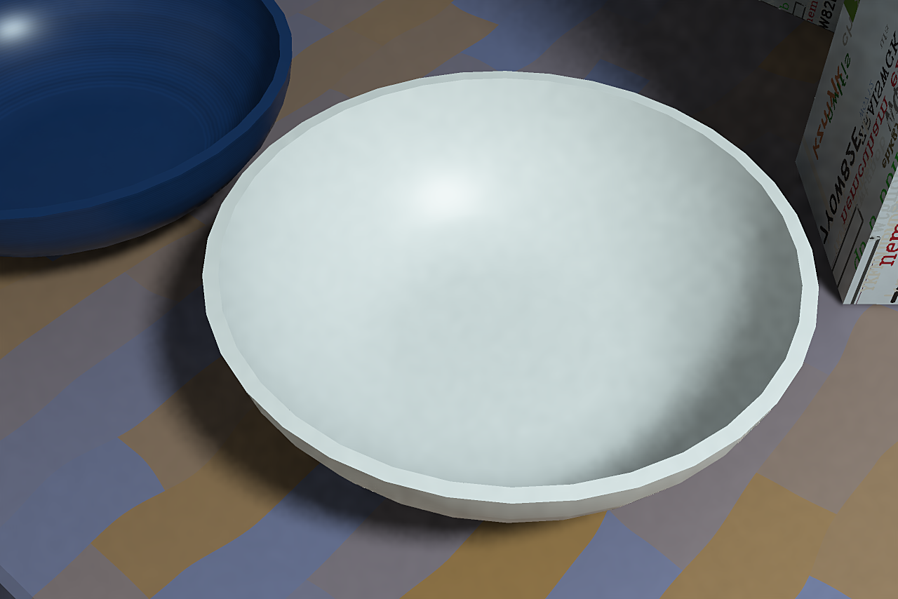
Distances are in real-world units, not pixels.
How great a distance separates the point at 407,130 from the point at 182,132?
0.235 feet

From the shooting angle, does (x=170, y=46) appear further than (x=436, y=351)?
Yes

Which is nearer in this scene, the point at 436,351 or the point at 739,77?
the point at 436,351

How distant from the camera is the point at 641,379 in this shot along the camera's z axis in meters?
0.222

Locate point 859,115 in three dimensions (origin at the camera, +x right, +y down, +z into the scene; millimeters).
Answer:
(92, -41, 233)

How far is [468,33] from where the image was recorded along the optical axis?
1.057ft

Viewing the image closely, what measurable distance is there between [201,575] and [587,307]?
0.332 feet

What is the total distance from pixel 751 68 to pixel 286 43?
139mm

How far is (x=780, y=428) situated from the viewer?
21.8 cm

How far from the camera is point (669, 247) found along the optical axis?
237 millimetres

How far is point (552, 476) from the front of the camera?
202 millimetres

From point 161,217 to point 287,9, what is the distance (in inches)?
4.91

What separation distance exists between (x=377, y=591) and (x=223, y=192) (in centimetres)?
12.2

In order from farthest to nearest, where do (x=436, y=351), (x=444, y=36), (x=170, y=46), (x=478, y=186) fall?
(x=444, y=36) > (x=170, y=46) > (x=478, y=186) > (x=436, y=351)

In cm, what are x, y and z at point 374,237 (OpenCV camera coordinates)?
(-1.7, -1.5, 24.4)

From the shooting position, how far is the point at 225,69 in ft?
0.941

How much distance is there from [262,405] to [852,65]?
155 millimetres

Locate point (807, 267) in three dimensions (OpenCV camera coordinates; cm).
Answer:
(6.9, -0.6, 20.1)

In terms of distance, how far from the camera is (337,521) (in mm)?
203

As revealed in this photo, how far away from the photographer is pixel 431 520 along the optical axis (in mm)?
203

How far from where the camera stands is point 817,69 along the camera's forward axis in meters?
0.309

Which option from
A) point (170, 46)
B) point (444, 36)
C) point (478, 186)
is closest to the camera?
point (478, 186)
